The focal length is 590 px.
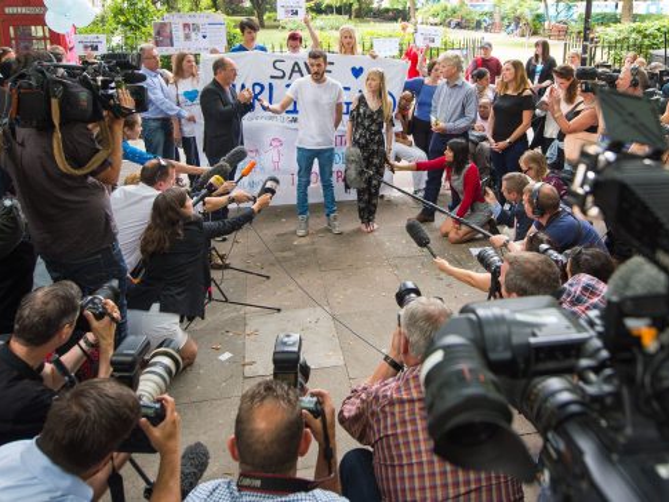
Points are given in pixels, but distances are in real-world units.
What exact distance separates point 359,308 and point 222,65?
320cm

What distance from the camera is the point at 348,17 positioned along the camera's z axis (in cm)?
3541

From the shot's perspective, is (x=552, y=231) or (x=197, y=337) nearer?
(x=552, y=231)

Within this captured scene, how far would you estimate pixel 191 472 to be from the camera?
2509 mm

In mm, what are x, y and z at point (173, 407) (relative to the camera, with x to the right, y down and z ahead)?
(-626, 607, 2298)

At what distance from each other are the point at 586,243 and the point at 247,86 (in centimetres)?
491

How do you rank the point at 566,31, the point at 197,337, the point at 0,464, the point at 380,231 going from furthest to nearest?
the point at 566,31
the point at 380,231
the point at 197,337
the point at 0,464

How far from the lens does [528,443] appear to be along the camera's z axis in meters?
3.51

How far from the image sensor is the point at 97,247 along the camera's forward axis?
11.8ft

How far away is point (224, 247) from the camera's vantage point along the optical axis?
6.73 metres

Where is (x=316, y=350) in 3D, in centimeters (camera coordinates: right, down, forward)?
(-14, 77, 458)

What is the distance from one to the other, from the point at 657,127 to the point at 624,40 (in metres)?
18.0

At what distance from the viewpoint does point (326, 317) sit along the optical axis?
5109mm

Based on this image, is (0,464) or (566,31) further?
(566,31)

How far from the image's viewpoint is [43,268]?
405 cm

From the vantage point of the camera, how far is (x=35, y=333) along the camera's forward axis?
2509 mm

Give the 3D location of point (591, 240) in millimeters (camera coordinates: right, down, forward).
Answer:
(1789, -72, 4159)

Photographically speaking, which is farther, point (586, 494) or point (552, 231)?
point (552, 231)

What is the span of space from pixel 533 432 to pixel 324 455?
5.75ft

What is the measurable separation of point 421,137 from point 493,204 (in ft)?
9.69

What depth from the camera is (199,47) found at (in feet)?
30.0

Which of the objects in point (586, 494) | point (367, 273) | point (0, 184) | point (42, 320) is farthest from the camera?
point (367, 273)

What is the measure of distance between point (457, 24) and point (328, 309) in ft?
128
